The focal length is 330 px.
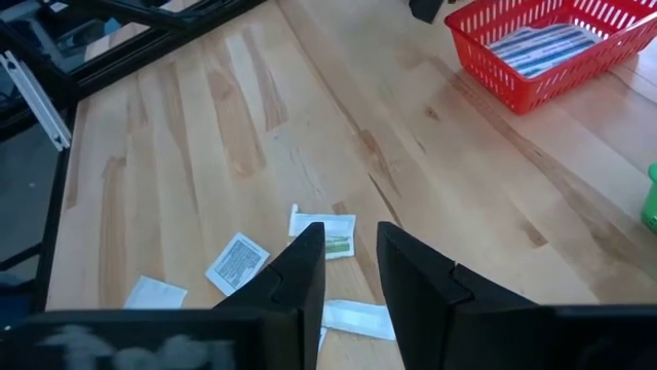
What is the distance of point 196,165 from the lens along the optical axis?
1.284 feet

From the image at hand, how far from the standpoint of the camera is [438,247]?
0.26 m

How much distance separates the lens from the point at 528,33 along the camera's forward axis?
0.33 m

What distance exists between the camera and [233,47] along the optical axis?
0.50m

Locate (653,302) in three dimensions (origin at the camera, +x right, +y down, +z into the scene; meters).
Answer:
(0.206, 0.075, 0.209)

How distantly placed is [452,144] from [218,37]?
0.42 metres

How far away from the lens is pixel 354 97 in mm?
372

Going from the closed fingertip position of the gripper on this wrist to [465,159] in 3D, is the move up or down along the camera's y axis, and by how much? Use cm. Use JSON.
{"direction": "up", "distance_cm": 4.0}

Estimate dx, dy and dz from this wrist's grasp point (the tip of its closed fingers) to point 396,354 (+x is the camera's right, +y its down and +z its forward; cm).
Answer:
(3.9, 10.0, 12.3)

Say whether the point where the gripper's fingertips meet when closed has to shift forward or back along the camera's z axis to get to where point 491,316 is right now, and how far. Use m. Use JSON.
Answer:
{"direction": "back", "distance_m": 0.056}

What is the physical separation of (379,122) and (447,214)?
0.12m

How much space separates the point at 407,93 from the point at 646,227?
223 millimetres

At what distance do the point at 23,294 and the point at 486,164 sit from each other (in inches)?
19.18

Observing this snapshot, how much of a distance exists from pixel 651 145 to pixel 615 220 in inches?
2.86

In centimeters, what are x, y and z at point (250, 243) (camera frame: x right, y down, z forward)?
(-7.0, 5.5, 31.3)

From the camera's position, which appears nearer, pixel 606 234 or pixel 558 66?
pixel 606 234

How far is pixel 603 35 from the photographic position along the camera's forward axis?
1.031 ft

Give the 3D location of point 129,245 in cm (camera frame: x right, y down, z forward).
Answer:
(-21.1, 6.6, 35.8)

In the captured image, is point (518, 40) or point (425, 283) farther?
point (518, 40)

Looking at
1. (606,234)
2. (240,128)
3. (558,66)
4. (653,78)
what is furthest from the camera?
(240,128)

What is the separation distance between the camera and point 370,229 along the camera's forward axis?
0.29 meters

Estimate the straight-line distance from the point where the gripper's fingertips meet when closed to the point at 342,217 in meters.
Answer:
0.19

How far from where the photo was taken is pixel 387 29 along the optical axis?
0.42m

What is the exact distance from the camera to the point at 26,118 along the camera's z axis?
54.3 centimetres

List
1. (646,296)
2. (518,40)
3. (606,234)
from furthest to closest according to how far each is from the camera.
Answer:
(518,40), (606,234), (646,296)

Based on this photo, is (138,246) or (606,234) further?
(138,246)

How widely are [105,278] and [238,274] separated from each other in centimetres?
15.8
